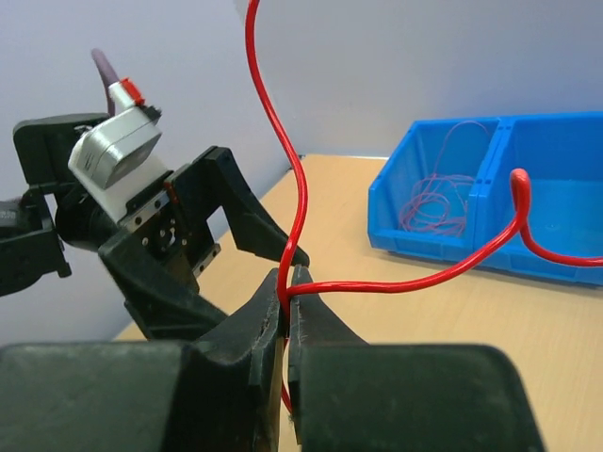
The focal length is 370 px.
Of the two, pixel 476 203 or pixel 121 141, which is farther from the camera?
pixel 476 203

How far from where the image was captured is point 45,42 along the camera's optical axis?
56.0 cm

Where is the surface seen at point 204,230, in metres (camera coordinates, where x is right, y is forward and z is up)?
(-0.088, 0.334, -0.002)

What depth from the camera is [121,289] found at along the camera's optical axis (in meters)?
0.245

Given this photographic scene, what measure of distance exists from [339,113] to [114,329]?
0.639 meters

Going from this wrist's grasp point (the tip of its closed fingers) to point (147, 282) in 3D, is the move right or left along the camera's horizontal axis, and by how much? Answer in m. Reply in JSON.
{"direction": "left", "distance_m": 0.097}

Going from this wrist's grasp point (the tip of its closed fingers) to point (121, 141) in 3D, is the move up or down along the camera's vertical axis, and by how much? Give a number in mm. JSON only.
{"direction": "up", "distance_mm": 72}

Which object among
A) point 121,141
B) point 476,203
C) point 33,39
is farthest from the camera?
point 33,39

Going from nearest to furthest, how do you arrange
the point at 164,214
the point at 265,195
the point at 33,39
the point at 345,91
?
the point at 164,214, the point at 33,39, the point at 345,91, the point at 265,195

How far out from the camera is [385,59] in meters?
0.664

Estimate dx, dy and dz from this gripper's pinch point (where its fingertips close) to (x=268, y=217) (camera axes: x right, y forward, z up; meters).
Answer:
(-0.025, 0.175, 0.028)

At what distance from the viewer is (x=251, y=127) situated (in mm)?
871

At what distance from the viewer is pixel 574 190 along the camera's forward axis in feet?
1.824

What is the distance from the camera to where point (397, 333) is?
480 millimetres

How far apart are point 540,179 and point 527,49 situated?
20.0 centimetres

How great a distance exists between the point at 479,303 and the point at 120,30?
0.710 metres

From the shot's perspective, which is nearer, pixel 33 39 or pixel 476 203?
pixel 476 203

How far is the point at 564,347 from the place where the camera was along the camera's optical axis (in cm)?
39.7

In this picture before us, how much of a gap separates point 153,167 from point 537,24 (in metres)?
0.534

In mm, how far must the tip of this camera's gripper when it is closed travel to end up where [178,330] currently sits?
160

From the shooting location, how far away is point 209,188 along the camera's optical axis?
0.318 meters

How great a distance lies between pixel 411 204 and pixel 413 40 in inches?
10.75

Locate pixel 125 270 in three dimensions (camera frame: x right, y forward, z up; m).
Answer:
(-0.112, 0.234, -0.027)

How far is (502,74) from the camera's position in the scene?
563 millimetres

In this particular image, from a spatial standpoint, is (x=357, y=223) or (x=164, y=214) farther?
(x=357, y=223)

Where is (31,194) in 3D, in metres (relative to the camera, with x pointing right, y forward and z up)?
(-0.213, 0.289, 0.027)

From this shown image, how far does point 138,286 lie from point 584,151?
61.2 cm
